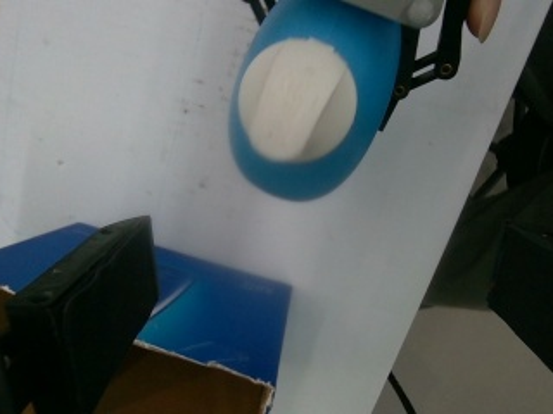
Depth-wise, the cap @ <298, 97> or the surface at <16, 283>: which comes first? Tell me briefly. The cap @ <298, 97>.
How far into the scene is the surface at <144, 56>, counting from the camera? Tell me briefly. The depth is 14.6 inches.
Compared with the surface at <453, 378>, is the surface at <25, 154> farther from the camera? No.
What depth does the camera see the surface at <531, 185> at? Tell me briefly. 19.6 inches, roughly.
Is the surface at <279, 209> at a shallower depth than the surface at <545, 395>? Yes.
What's the as-the-crow-flies distance from the cap @ <298, 97> to the surface at <144, 56>? Tell me briefly. approx 12.9 inches
